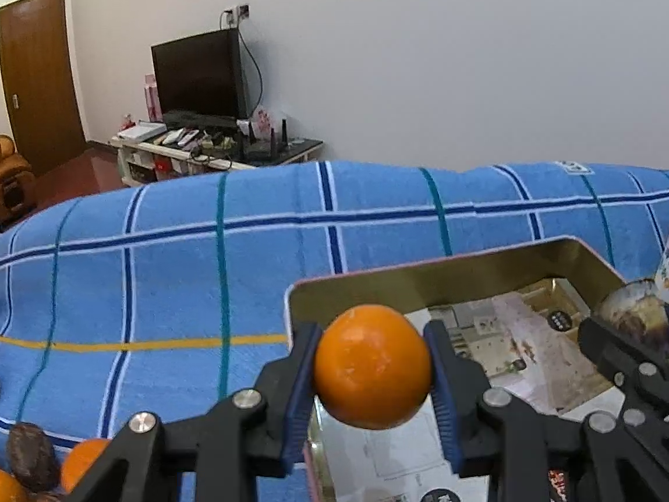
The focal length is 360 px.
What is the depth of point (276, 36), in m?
1.347
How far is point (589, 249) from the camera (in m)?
0.210
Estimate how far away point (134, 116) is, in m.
2.254
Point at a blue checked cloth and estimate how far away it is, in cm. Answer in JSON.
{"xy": [141, 270], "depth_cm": 21.7}
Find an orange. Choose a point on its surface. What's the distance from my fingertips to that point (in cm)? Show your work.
Where the fingertips would meet: pixel (371, 334), depth: about 13.1 cm
Orange: pixel (374, 359), depth: about 9.1 cm
Ahead = object depth - fingertip depth = 9.1 - 13.1 = -4.0 cm
Right of the fingertips: about 0.1 cm
Down from the fingertips: about -0.4 cm
Distance = sqrt(ahead^2 + right^2 + down^2) = sqrt((-4.0)^2 + 0.1^2 + (-0.4)^2) = 4.0 cm
